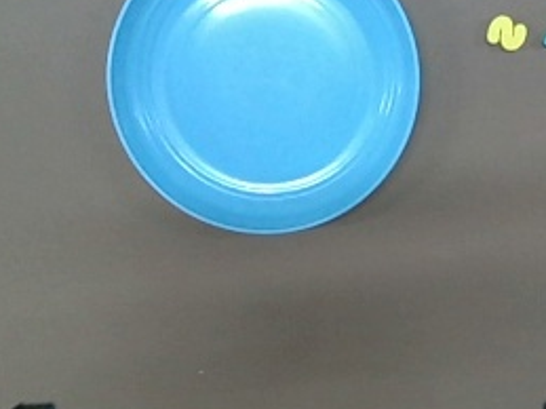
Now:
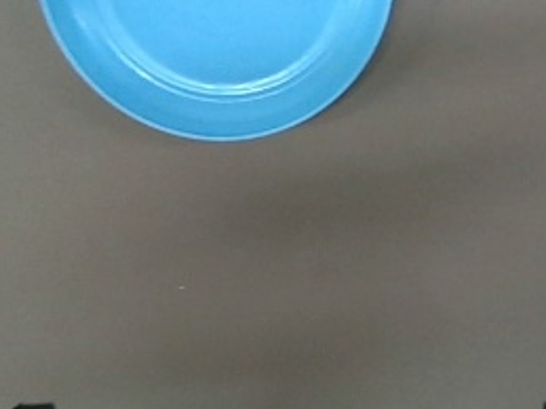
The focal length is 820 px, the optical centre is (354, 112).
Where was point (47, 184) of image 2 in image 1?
[89, 265]
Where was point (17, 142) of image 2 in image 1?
[68, 224]
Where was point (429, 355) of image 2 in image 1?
out of view
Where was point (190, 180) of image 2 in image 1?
[221, 269]
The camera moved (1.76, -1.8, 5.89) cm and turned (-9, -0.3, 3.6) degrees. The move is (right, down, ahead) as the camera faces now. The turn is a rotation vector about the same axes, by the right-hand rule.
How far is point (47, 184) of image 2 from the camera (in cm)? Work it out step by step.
Same point in image 1: (89, 265)
Lens distortion: small
With the camera's turn undone = (89, 265) rotated by (9, 0.3, -3.6) degrees = (104, 150)
Parallax in x = 104 - 47 = 57 px
Pixels from centre = 104 - 354 = -250 px
Depth = (focal length * move right - pixels from centre * move ahead) / parallax = (820 * 1.76 - (-250) * 5.89) / 57 = (1443.2 - (-1472.5)) / 57 = 2915.7 / 57 = 51.2 cm
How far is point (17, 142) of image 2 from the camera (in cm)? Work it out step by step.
Same point in image 1: (68, 224)
Lens distortion: small
With the camera's turn undone = (68, 224) rotated by (9, 0.3, -3.6) degrees = (79, 112)
Parallax in x = 79 - 17 = 62 px
Pixels from centre = 79 - 354 = -275 px
Depth = (focal length * move right - pixels from centre * move ahead) / parallax = (820 * 1.76 - (-275) * 5.89) / 62 = (1443.2 - (-1619.75)) / 62 = 3062.95 / 62 = 49.4 cm
